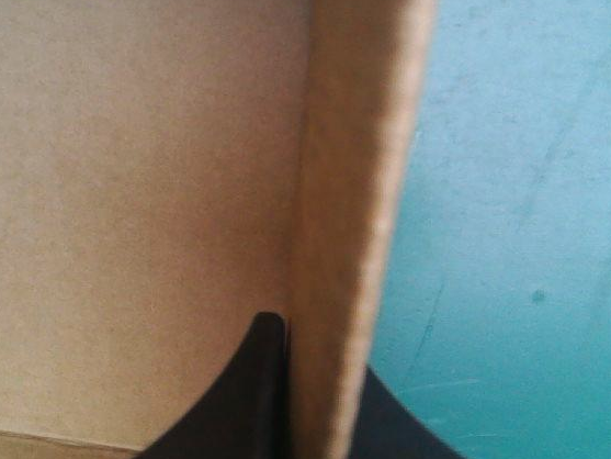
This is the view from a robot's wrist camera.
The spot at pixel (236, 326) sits 18.4 centimetres from the camera.
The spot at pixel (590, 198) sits 17.9 centimetres from the camera.
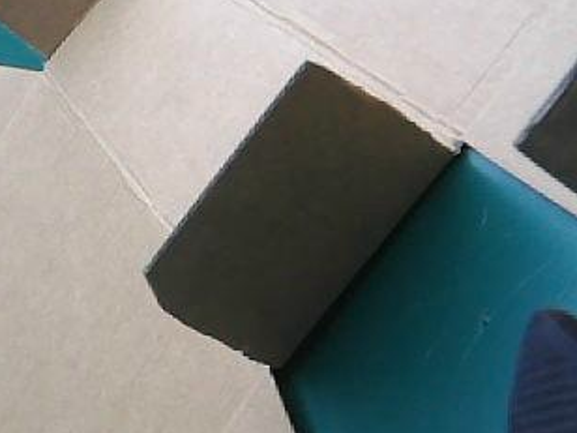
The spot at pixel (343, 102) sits 25.2 centimetres from the camera.
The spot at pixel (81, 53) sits 50.4 centimetres from the camera.
